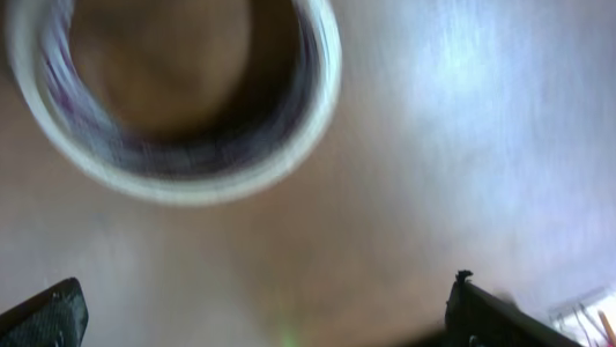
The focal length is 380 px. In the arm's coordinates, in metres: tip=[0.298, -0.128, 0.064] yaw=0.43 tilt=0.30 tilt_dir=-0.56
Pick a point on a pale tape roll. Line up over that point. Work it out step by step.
Pale tape roll: pixel (186, 192)
Where the gripper would land: (242, 163)
Offset right in the picture ≈ -0.022 m
Offset up in the picture ≈ -0.007 m
Picture right, in the arm's axes = (cos(yaw), sin(yaw)) = (cos(0.43), sin(0.43)) = (0.909, 0.417)
Picture up, in the arm's axes = (-sin(yaw), cos(yaw)) = (-0.417, 0.909)
Move = offset right * picture right + offset up * picture up = -0.022 * (0.909, 0.417) + (-0.007) * (-0.417, 0.909) = (-0.017, -0.016) m
Target = tip + move = (0.298, -0.128) + (-0.017, -0.016) = (0.281, -0.144) m
Length of the move = sqrt((-0.017)^2 + (-0.016)^2) = 0.023 m
Lined up to begin with (within 0.02 m)? 0.023 >= 0.02, so no
